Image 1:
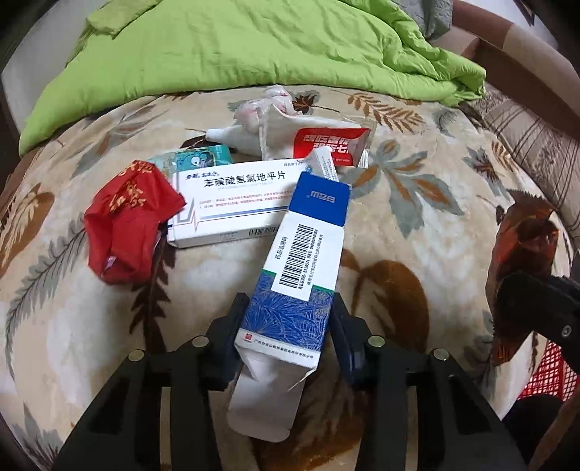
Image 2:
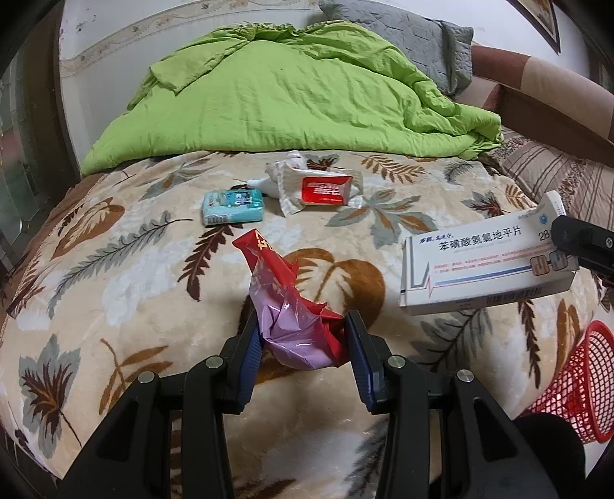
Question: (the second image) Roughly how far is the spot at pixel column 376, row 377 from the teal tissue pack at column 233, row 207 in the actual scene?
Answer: I'd say 25.4 centimetres.

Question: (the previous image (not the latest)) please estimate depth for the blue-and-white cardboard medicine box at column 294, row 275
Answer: The camera is 10.0 centimetres from the blue-and-white cardboard medicine box at column 294, row 275.

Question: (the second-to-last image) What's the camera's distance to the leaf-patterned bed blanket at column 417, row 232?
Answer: Roughly 16.9 centimetres.

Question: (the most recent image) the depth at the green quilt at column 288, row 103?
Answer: The camera is 49.6 centimetres from the green quilt at column 288, row 103.

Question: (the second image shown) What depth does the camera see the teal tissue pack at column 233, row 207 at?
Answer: That's 27.4 centimetres.

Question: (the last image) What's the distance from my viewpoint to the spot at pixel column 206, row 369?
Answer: About 7.0 centimetres from the camera.

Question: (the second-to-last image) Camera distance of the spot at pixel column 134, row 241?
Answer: About 10.5 centimetres.

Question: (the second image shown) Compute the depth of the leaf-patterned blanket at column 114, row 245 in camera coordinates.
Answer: About 24.2 centimetres from the camera.

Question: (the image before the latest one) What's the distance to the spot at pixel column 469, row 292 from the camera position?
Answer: The depth is 13.5 centimetres.

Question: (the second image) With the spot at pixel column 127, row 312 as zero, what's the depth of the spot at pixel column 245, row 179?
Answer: Roughly 20.3 centimetres farther from the camera.

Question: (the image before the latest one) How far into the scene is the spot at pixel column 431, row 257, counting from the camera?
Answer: I'd estimate 15.4 centimetres.

